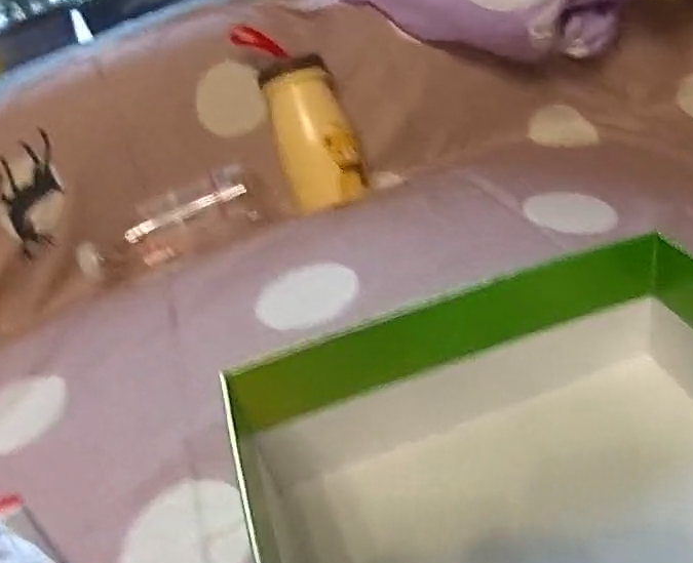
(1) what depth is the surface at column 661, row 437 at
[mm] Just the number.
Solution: 248
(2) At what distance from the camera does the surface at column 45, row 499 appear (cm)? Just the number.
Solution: 30.4
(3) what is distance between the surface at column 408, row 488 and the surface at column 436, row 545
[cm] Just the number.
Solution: 3.2
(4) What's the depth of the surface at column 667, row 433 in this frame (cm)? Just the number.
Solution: 24.8
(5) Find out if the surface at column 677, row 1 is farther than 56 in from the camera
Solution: no
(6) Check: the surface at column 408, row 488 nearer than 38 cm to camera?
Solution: yes
